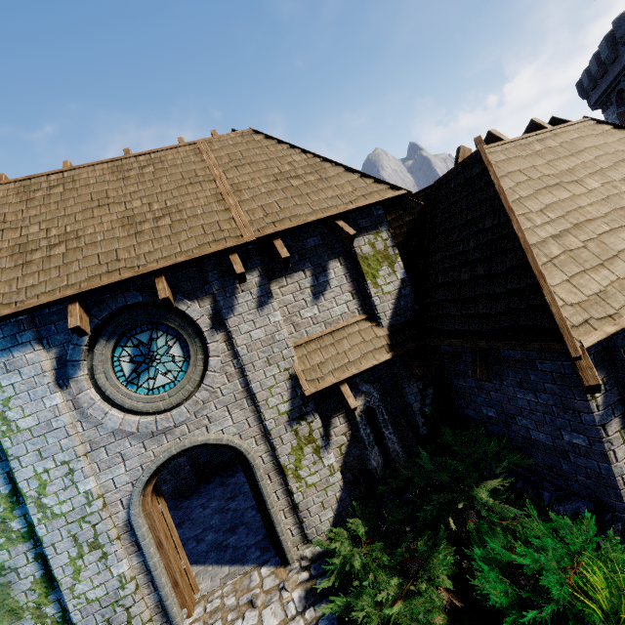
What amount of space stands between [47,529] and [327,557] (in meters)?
4.66

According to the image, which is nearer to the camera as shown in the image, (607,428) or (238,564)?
(607,428)

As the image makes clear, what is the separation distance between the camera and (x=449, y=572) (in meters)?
4.57

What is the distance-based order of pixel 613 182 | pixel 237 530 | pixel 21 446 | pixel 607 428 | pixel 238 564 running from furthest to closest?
pixel 237 530 → pixel 238 564 → pixel 613 182 → pixel 21 446 → pixel 607 428

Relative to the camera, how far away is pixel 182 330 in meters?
5.84

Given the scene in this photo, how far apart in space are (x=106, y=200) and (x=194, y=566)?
7900 millimetres

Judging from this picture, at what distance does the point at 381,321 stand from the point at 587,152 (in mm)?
4998

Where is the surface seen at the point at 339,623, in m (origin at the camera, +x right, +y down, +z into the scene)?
(0.40, 4.63, 4.65)

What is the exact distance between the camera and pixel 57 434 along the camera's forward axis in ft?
16.6

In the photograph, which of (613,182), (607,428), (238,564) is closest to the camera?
(607,428)

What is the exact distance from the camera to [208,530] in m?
7.84

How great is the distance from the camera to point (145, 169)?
6.88 meters

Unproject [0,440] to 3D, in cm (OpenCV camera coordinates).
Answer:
(-488, 201, 488)

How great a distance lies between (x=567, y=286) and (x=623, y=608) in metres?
3.50

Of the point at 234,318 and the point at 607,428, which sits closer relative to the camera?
the point at 607,428

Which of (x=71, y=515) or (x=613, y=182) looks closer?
(x=71, y=515)

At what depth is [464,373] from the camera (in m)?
6.39

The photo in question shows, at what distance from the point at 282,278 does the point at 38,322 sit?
4.20 meters

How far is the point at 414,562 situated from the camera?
4.89m

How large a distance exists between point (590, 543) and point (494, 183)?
537cm

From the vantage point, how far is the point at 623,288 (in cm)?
404

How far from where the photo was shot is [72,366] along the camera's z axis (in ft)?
17.2

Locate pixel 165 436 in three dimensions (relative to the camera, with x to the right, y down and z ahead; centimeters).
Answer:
(-261, 219, 554)
